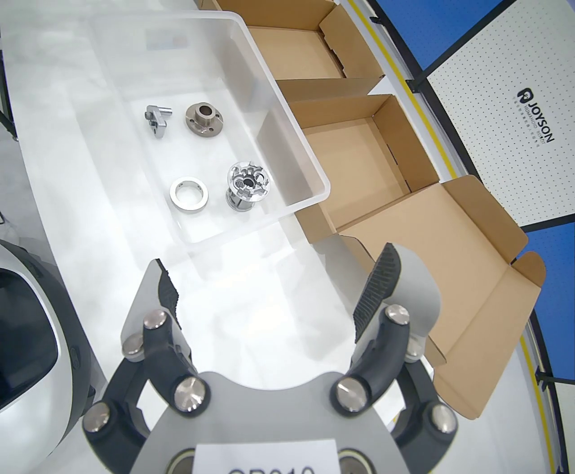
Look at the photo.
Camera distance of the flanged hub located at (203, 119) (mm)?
311 millimetres
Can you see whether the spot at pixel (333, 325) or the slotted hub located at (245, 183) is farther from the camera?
The spot at pixel (333, 325)
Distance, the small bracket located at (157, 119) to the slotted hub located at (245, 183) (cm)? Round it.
16 centimetres
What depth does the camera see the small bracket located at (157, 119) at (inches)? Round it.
11 inches
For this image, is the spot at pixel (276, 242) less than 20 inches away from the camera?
Yes
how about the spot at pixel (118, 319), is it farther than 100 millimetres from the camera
Yes
